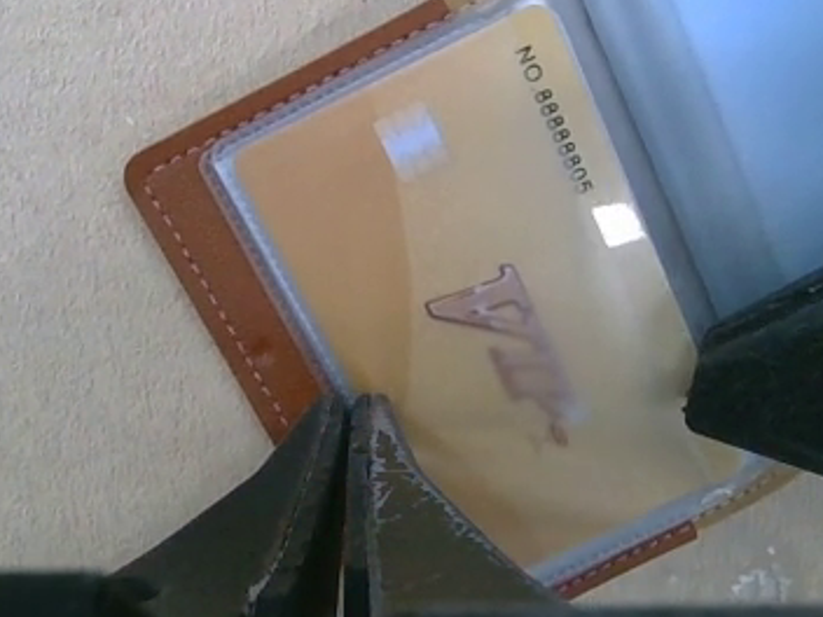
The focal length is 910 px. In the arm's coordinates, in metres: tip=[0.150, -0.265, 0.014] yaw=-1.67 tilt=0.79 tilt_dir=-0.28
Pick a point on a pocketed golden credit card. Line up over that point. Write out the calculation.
Pocketed golden credit card: pixel (445, 216)
Spot straight below the gripper: (340, 406)
Error right in the picture: about 0.017 m
Error up in the picture: about 0.033 m
Picture right, in the arm's axes = (cos(yaw), sin(yaw)) = (cos(-1.67), sin(-1.67)) = (-0.099, -0.995)
Picture up, in the arm's axes = (-sin(yaw), cos(yaw)) = (0.995, -0.099)
Move = error right * picture right + error up * picture up = 0.017 * (-0.099, -0.995) + 0.033 * (0.995, -0.099) = (0.031, -0.020) m
Goal = tip + move = (0.150, -0.265) + (0.031, -0.020) = (0.181, -0.285) m
Length of the move = sqrt(0.031^2 + (-0.020)^2) = 0.037 m
Already lined up (within 0.02 m)? 0.037 >= 0.02, so no
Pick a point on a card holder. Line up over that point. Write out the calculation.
Card holder: pixel (747, 36)
Spot straight below the gripper: (340, 406)
Error right in the picture: about 0.066 m
Error up in the picture: about 0.063 m
Picture right, in the arm's axes = (cos(yaw), sin(yaw)) = (cos(-1.67), sin(-1.67)) = (-0.099, -0.995)
Picture up, in the arm's axes = (-sin(yaw), cos(yaw)) = (0.995, -0.099)
Move = error right * picture right + error up * picture up = 0.066 * (-0.099, -0.995) + 0.063 * (0.995, -0.099) = (0.056, -0.072) m
Goal = tip + move = (0.150, -0.265) + (0.056, -0.072) = (0.206, -0.337) m
Length of the move = sqrt(0.056^2 + (-0.072)^2) = 0.091 m
Already lined up (within 0.02 m)? 0.091 >= 0.02, so no
